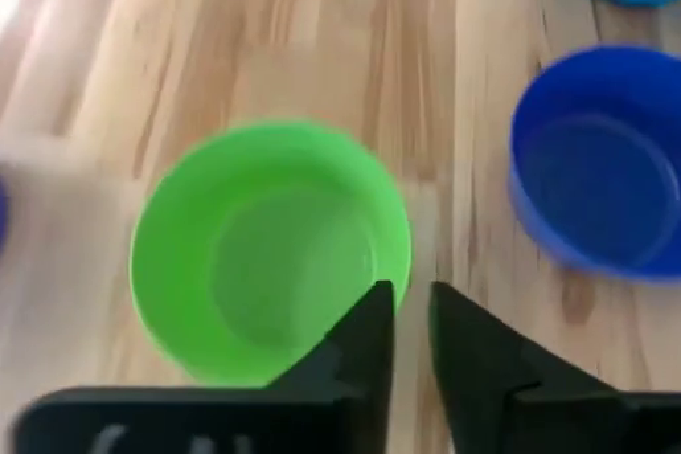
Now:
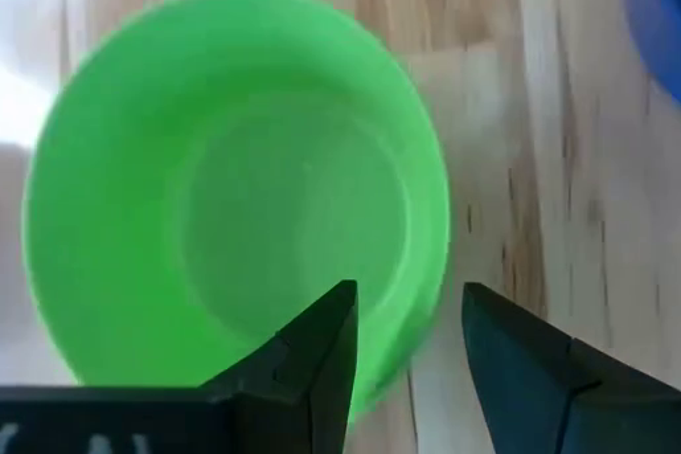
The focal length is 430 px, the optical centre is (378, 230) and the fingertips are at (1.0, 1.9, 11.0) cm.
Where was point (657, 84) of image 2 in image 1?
[520, 223]
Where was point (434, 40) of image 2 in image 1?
[403, 174]
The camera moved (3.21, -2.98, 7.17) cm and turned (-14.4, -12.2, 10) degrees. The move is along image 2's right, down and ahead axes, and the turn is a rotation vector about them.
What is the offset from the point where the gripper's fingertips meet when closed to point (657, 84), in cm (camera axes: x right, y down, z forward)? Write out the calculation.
Same point in image 1: (520, 223)
Lens distortion: small, but the shift is too small to rely on once the turn is undone
Depth ~ 12.5 cm
Right of the camera = (x - centre x) * depth / focal length = (657 - 378) * 12.5 / 430 = 8.1 cm
Down from the camera = (y - centre y) * depth / focal length = (84 - 230) * 12.5 / 430 = -4.2 cm
From the fingertips = (right, down, depth) - fingertips = (8.1, -4.2, 12.5) - (1.0, 1.9, 11.0) = (7.1, -6.1, 1.5) cm
Between the fingers? no
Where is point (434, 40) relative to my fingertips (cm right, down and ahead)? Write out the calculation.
Same point in image 1: (403, 174)
Lens distortion: small
Corrected for the turn = (403, 174) rotated by (14.4, 12.2, -10) degrees = (481, 41)
Parallax in x = 481 - 434 = 47 px
Pixels from centre = 481 - 378 = 103 px
Depth = (focal length * move right - pixels from centre * move ahead) / parallax = (430 * 3.21 - 103 * 7.17) / 47 = (1380.3 - 738.51) / 47 = 641.79 / 47 = 13.7 cm
Right of the camera = (x - centre x) * depth / focal length = (434 - 378) * 13.7 / 430 = 1.8 cm
Down from the camera = (y - centre y) * depth / focal length = (40 - 230) * 13.7 / 430 = -6.1 cm
From the fingertips = (right, down, depth) - fingertips = (1.8, -6.1, 13.7) - (1.0, 1.9, 11.0) = (0.8, -8.0, 2.7) cm
Between the fingers? no
